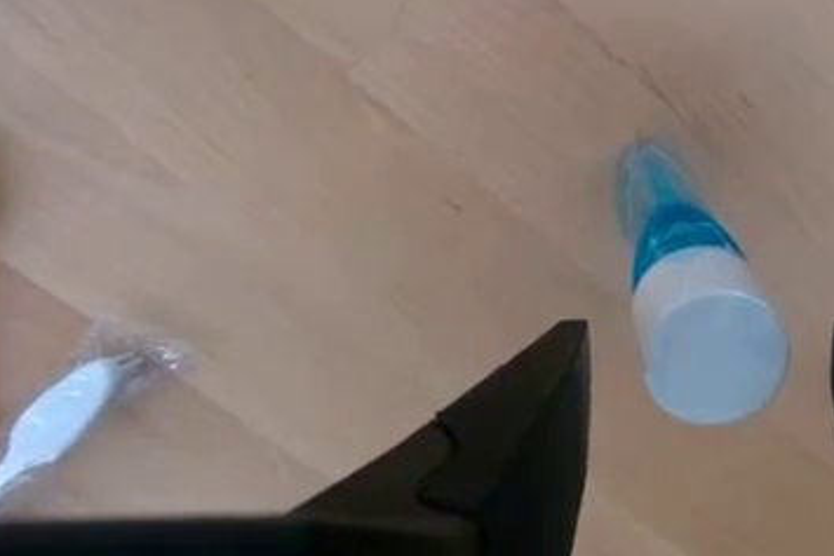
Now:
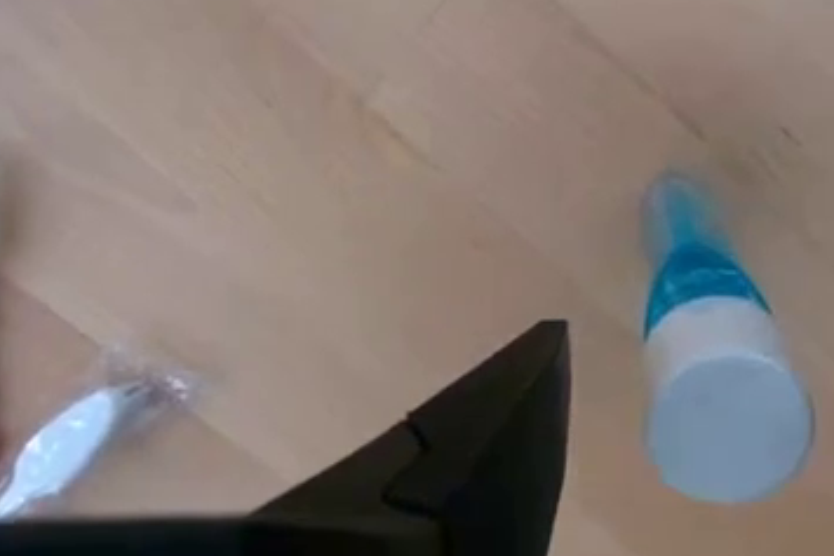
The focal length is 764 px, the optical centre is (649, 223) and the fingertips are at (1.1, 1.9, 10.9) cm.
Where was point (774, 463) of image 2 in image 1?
[755, 385]
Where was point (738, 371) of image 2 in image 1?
[721, 307]
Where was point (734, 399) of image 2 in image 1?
[717, 330]
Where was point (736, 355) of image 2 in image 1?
[718, 293]
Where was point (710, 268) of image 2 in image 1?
[689, 222]
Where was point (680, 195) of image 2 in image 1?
[655, 160]
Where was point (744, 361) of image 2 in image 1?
[725, 298]
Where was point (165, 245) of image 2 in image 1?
[152, 217]
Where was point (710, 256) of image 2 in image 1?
[688, 211]
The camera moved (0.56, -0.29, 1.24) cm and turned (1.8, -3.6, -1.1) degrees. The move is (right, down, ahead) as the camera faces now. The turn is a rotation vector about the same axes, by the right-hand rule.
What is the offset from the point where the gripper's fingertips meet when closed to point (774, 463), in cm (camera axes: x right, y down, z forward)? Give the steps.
In image 1: (755, 385)
Lens distortion: small
Without the rotation = (755, 385) rotated by (-1.8, 3.6, 1.1) degrees = (802, 415)
Parallax in y = 415 - 463 = -48 px
Pixels from centre = 415 - 223 = 192 px
Depth = (focal length × move down - pixels from centre × move ahead) / parallax = (764 × (-0.29) - 192 × 1.24) / (-48) = (-221.56 - 238.08) / (-48) = -459.64 / (-48) = 9.6 cm
Right of the camera = (x - centre x) × depth / focal length = (774 - 649) × 9.6 / 764 = 1.6 cm
Down from the camera = (y - centre y) × depth / focal length = (463 - 223) × 9.6 / 764 = 3.0 cm
Offset = (right, down, depth) - fingertips = (1.6, 3.0, 9.6) - (1.1, 1.9, 10.9) = (0.5, 1.1, -1.3) cm
Between the fingers? yes
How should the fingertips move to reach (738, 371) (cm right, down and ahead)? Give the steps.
In image 1: (721, 307)
Lens distortion: small
Without the rotation = (721, 307) rotated by (-1.8, 3.6, 1.1) degrees = (768, 334)
Parallax in y = 334 - 371 = -37 px
Pixels from centre = 334 - 223 = 111 px
Depth = (focal length × move down - pixels from centre × move ahead) / parallax = (764 × (-0.29) - 111 × 1.24) / (-37) = (-221.56 - 137.64) / (-37) = -359.2 / (-37) = 9.7 cm
Right of the camera = (x - centre x) × depth / focal length = (738 - 649) × 9.7 / 764 = 1.1 cm
Down from the camera = (y - centre y) × depth / focal length = (371 - 223) × 9.7 / 764 = 1.9 cm
Offset = (right, down, depth) - fingertips = (1.1, 1.9, 9.7) - (1.1, 1.9, 10.9) = (0.0, 0.0, -1.2) cm
Between the fingers? yes
